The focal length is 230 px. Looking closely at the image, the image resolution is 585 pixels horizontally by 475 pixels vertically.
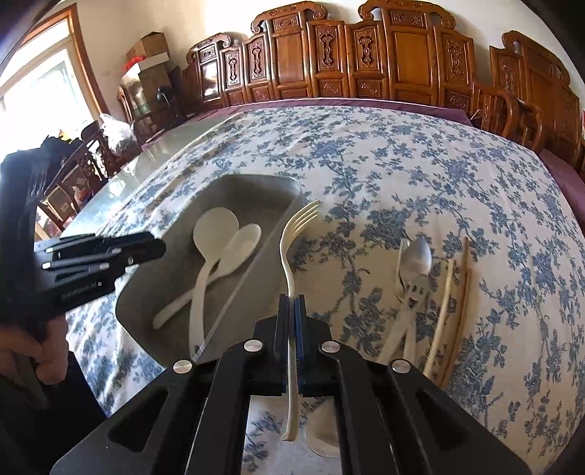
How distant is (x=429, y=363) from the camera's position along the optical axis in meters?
0.130

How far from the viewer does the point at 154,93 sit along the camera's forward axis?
129.8 cm

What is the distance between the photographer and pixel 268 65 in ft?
3.559

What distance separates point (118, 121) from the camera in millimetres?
1288

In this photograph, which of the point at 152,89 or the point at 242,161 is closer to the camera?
the point at 242,161

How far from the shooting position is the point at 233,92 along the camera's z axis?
51.71 inches

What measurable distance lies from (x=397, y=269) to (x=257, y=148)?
1.204 ft

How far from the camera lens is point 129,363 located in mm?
173

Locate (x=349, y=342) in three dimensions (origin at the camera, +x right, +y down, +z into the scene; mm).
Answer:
(46, 76, 162)

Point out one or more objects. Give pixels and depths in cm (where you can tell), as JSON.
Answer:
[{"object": "tablecloth", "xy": [402, 164], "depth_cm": 30.2}, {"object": "white fork", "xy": [285, 246]}]

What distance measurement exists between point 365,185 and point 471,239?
0.505 ft

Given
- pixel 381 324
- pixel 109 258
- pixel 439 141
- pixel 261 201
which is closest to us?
pixel 109 258

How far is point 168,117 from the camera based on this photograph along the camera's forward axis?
4.703 feet

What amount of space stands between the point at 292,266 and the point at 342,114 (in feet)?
1.498

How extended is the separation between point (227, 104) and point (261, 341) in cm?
177.1

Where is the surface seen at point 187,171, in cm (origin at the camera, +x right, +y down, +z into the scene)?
(-22.2, -16.1, 42.8)

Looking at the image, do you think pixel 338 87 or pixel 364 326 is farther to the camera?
pixel 338 87

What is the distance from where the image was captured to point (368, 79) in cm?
89.6
